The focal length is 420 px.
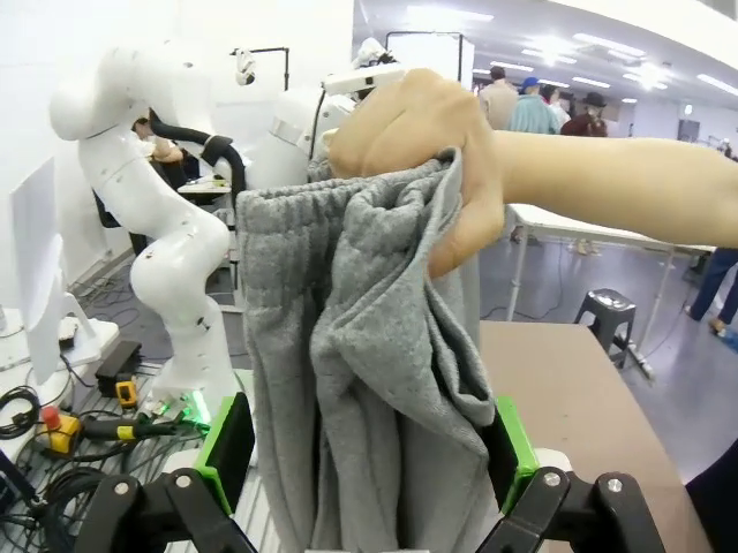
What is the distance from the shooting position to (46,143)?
2141 mm

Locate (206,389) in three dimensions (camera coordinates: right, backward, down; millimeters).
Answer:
(-314, -752, 197)

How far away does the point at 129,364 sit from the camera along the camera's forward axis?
0.856m

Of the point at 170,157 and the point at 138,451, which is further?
the point at 170,157

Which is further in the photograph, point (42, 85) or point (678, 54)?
point (678, 54)

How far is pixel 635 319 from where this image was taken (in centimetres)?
273.2

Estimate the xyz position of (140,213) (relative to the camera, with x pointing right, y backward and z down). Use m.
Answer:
(-0.381, -0.615, -0.124)

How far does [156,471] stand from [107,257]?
308.9 cm

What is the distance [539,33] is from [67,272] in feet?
19.333

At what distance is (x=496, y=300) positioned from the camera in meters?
2.940

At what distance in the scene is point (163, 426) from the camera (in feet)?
2.202

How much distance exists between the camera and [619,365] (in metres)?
2.193

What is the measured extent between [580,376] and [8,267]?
9.844 ft

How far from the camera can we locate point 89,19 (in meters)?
2.159

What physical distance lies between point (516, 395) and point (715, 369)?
255.8 cm

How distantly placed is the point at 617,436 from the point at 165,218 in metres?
0.843

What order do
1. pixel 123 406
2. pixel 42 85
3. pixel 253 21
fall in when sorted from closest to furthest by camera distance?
pixel 123 406
pixel 42 85
pixel 253 21

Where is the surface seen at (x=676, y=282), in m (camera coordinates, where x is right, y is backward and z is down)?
(3.043, -3.356, -0.056)

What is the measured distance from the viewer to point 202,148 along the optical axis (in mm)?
527

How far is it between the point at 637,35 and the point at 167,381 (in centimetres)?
529.3

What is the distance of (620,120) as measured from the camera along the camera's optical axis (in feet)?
18.032

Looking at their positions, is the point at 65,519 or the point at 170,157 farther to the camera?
the point at 170,157

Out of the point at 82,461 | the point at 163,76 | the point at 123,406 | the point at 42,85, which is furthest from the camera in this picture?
the point at 42,85
